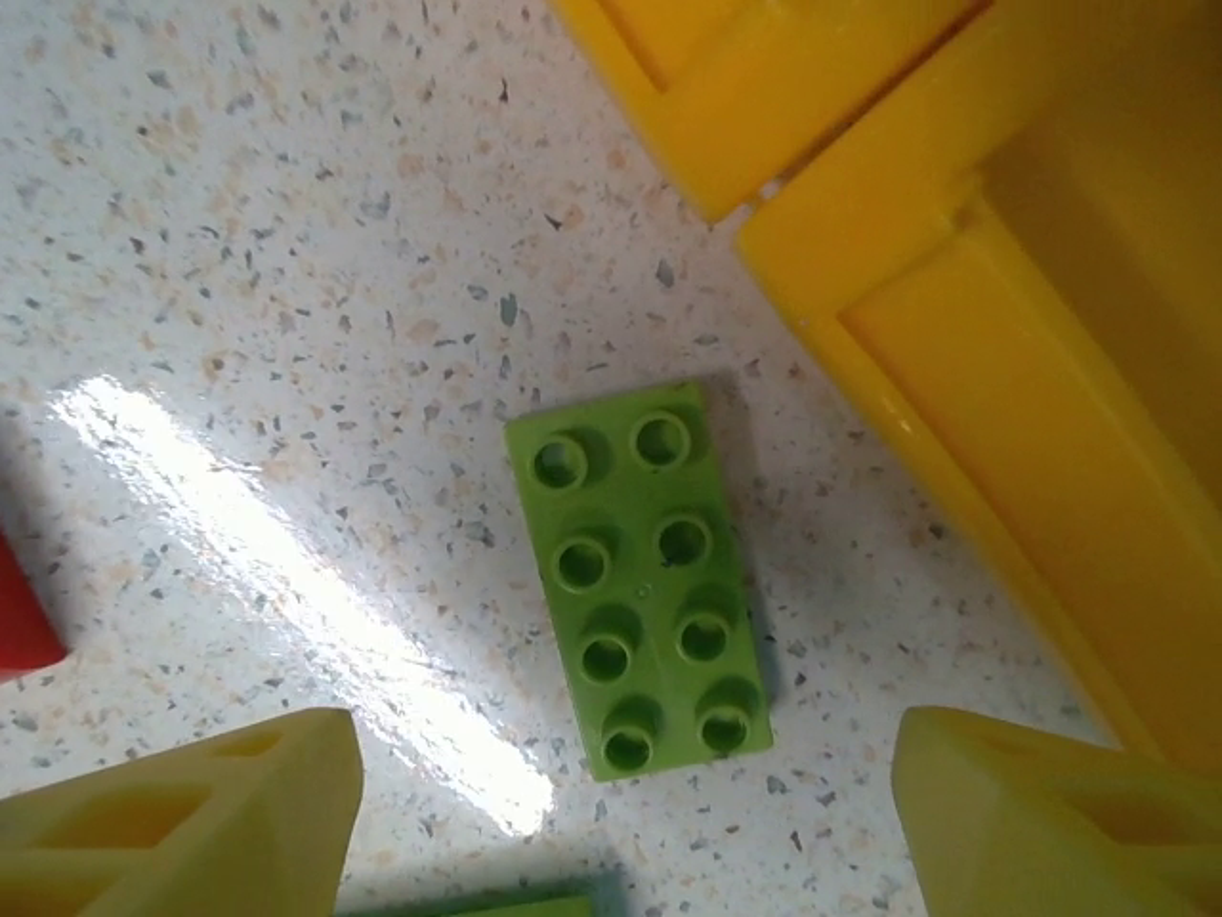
What is the depth value of the table near (230, 285)?

I'd estimate 12.5 cm.

How wide is the lime brick near (640, 583) from the gripper's point of view?

It's about 3.2 cm across.

What is the real-world size of the lime brick near (640, 583) at its longest?

6.3 cm.

Depth to the yellow bins near (955, 270), please.

About 7.8 cm.

